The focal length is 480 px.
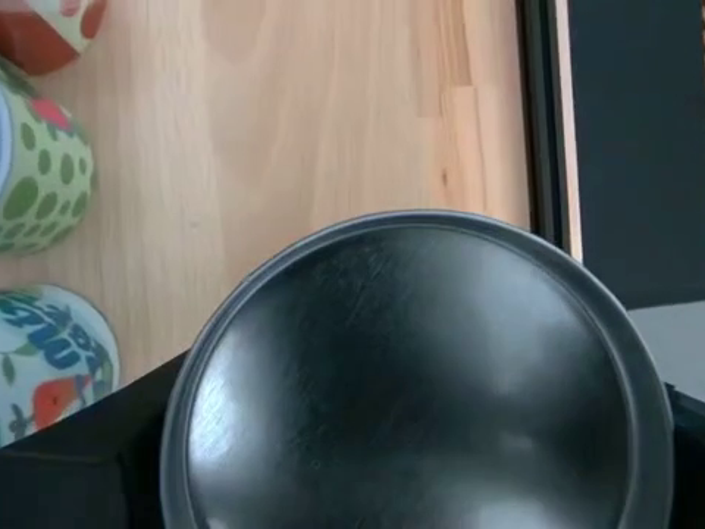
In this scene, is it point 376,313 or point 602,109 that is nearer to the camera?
point 376,313

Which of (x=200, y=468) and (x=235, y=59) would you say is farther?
(x=235, y=59)

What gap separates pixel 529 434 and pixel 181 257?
0.15m

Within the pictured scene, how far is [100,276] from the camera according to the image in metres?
0.18

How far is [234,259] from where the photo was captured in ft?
0.61

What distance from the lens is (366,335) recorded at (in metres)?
0.07

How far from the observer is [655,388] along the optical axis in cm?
6.9

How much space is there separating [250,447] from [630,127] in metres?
1.42

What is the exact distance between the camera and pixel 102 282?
177mm

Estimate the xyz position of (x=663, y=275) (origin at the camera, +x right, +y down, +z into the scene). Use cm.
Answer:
(81.7, 2.9, 126.2)

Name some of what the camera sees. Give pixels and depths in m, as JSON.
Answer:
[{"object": "can", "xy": [410, 378], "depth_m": 0.070}]

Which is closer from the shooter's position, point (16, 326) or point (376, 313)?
point (376, 313)

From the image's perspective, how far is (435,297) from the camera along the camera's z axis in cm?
7.1

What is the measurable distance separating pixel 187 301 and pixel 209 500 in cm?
12.6

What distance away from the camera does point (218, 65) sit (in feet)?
0.59

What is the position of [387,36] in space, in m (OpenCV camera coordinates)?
(0.014, -0.091, 0.191)

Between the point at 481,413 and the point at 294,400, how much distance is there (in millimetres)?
27

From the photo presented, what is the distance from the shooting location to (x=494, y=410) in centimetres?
7.0
